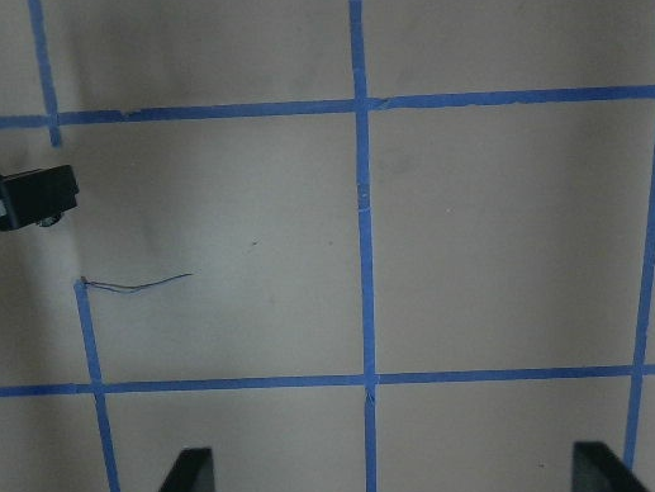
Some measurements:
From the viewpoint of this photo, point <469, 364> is 52.2 cm away.
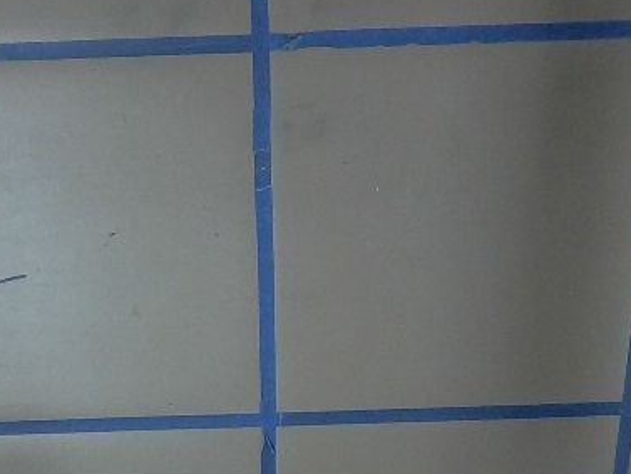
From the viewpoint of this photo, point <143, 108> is 45.4 cm away.
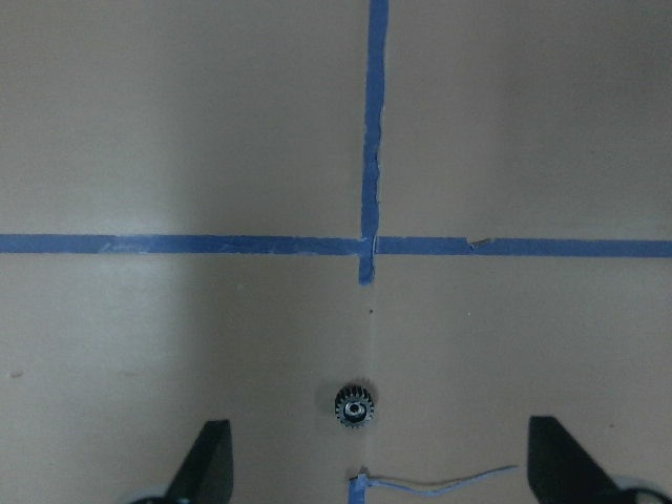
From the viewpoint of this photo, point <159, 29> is 24.6 cm away.
